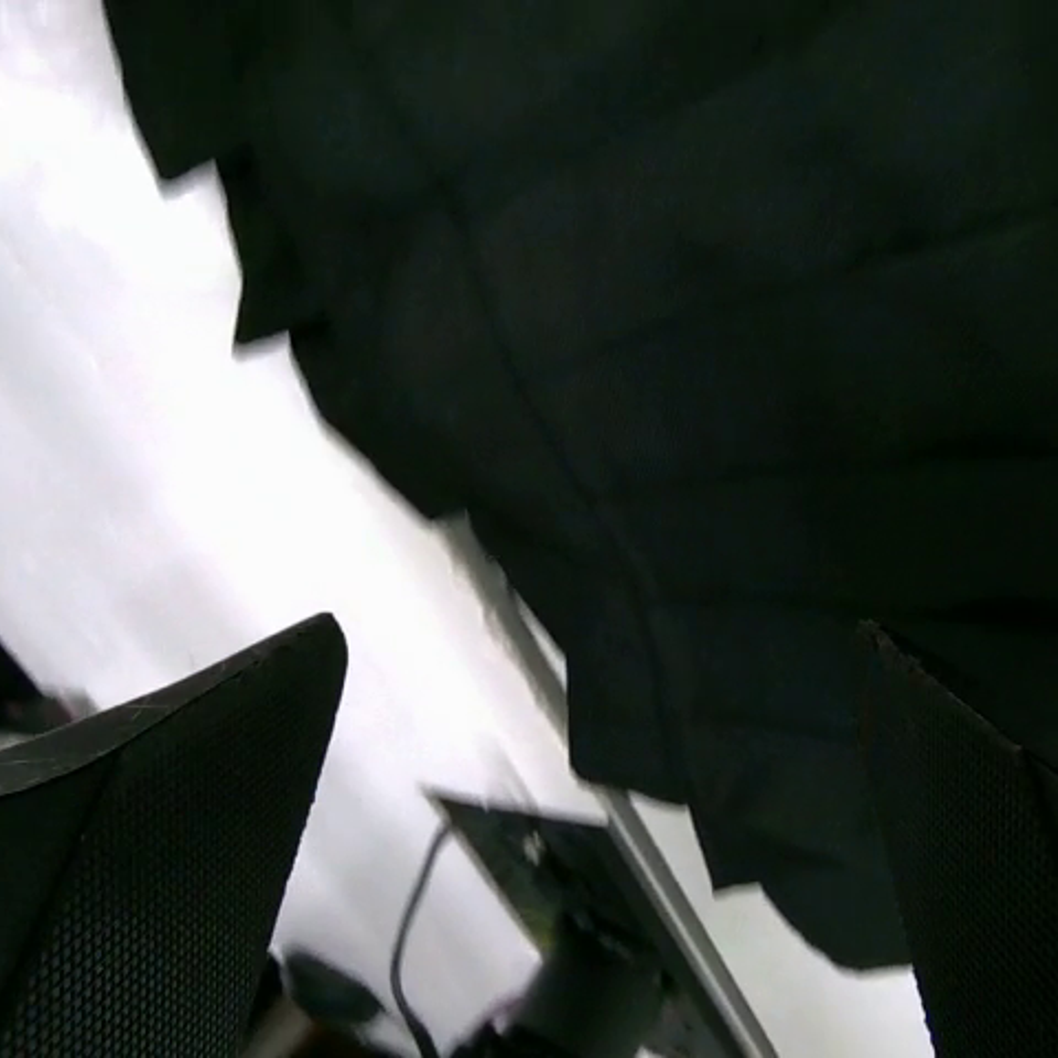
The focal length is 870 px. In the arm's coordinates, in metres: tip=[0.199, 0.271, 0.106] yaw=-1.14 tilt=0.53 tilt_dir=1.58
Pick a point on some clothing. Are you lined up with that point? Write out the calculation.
Clothing: at (763, 309)
Spot straight below the gripper: (761, 424)
Error right in the picture ≈ -0.003 m
Error up in the picture ≈ 0.027 m
Picture right, in the arm's axes = (cos(yaw), sin(yaw)) = (cos(-1.14), sin(-1.14)) = (0.418, -0.909)
Picture up, in the arm's axes = (-sin(yaw), cos(yaw)) = (0.909, 0.418)
Move = error right × picture right + error up × picture up = -0.003 × (0.418, -0.909) + 0.027 × (0.909, 0.418) = (0.023, 0.014) m
Goal = tip + move = (0.199, 0.271) + (0.023, 0.014) = (0.222, 0.285) m
Length of the move = √(0.023² + 0.014²) = 0.027 m
Lined up (within 0.02 m)? 0.027 ≥ 0.02, so no
